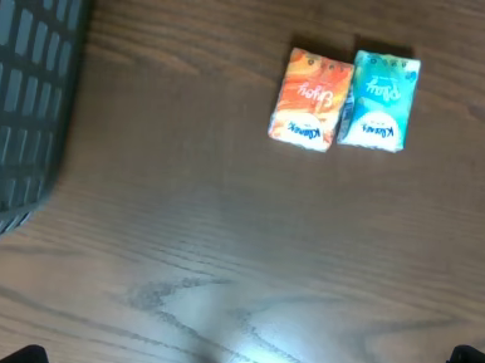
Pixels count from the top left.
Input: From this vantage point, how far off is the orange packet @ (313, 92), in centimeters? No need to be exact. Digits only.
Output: 33
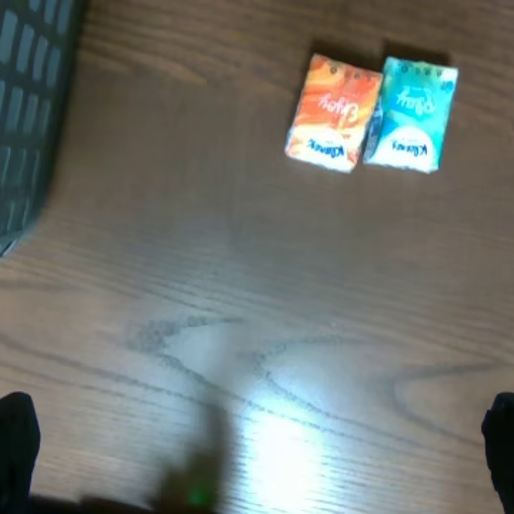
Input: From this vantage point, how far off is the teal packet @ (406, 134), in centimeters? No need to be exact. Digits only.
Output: 33
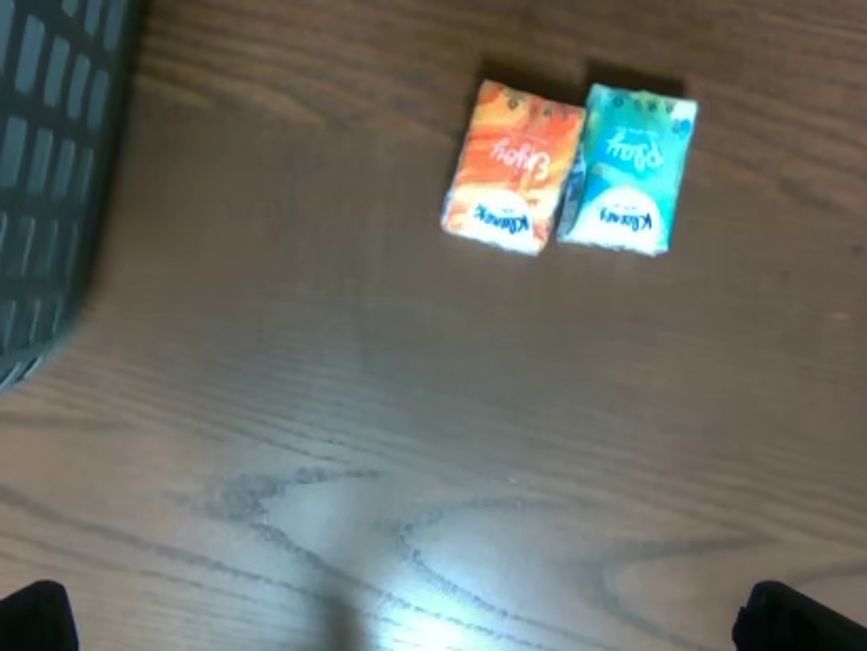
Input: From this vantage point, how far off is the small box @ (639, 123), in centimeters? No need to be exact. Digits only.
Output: 32
